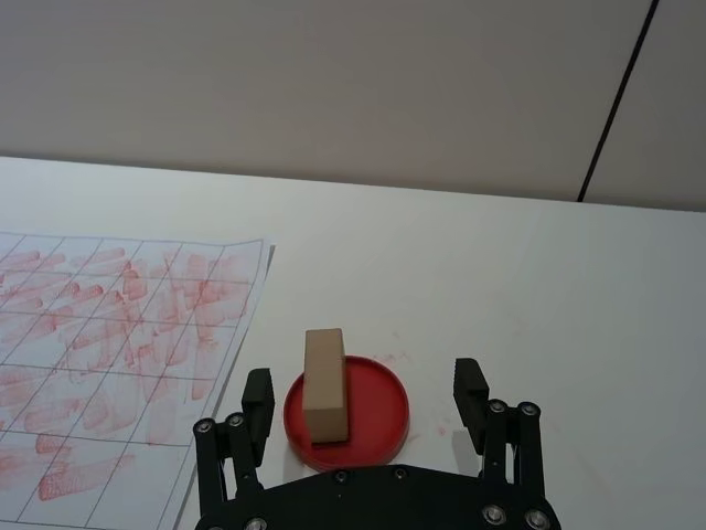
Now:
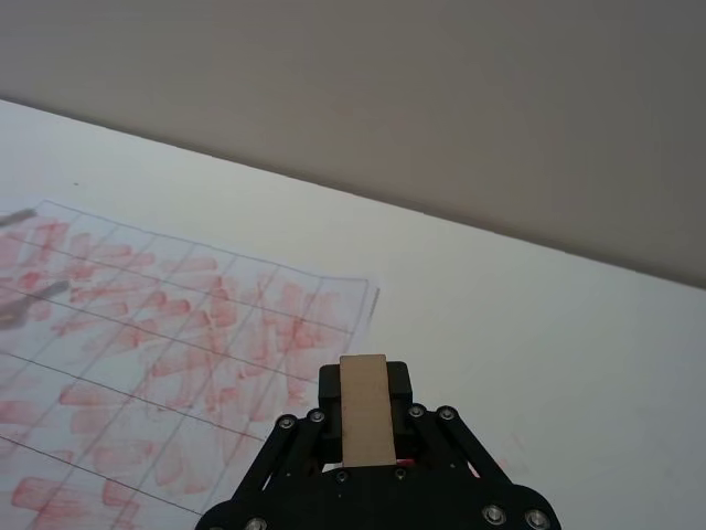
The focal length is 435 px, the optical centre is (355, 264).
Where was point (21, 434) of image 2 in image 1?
out of view
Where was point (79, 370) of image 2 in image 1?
[1, 357]
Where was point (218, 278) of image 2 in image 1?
[128, 262]
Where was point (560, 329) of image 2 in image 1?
[429, 249]
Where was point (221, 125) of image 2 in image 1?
[115, 138]
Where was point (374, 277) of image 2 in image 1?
[267, 238]
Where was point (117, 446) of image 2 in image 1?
[45, 409]
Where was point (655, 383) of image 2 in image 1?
[508, 275]
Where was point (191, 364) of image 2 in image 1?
[108, 333]
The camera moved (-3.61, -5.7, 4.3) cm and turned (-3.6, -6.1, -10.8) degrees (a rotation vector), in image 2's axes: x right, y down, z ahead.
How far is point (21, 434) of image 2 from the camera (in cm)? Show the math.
Match in image 1: out of view, so can't triangulate
Depth ≈ 21.5 cm
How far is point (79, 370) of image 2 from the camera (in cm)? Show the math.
Match in image 1: (1, 357)
Lens distortion: small
Without the rotation = (1, 357) rotated by (3.6, 6.1, 10.8) degrees = (66, 265)
Disparity in y = 265 - 370 = -105 px
Pixels from centre = 265 - 264 = 1 px
Depth = (focal length × move down - pixels from centre × move ahead) / disparity = (435 × (-5.7) - 1 × 4.3) / (-105) = (-2479.5 - 4.3) / (-105) = -2483.8 / (-105) = 23.7 cm
